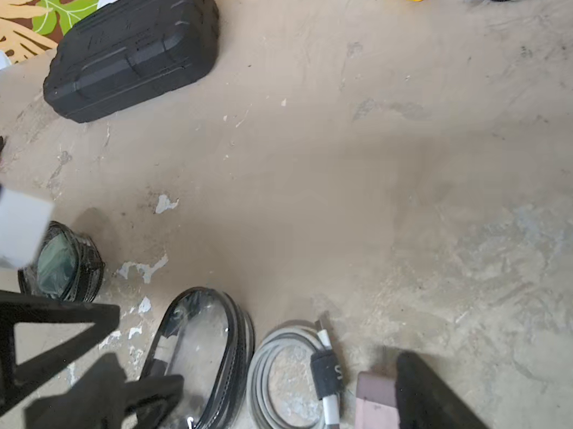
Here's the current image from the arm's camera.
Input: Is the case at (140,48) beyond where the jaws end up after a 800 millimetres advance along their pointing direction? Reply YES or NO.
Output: NO.
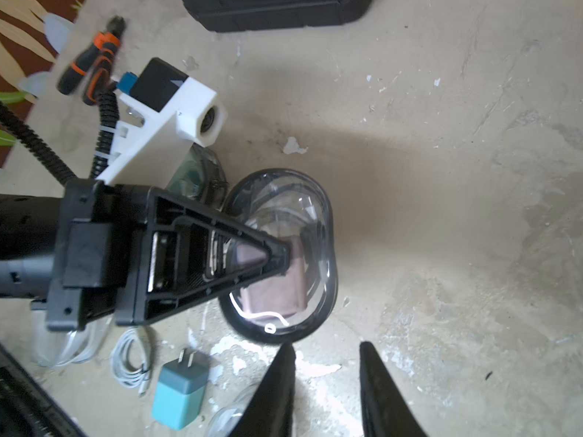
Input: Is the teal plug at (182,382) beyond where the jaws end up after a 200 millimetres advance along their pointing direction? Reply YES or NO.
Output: NO.
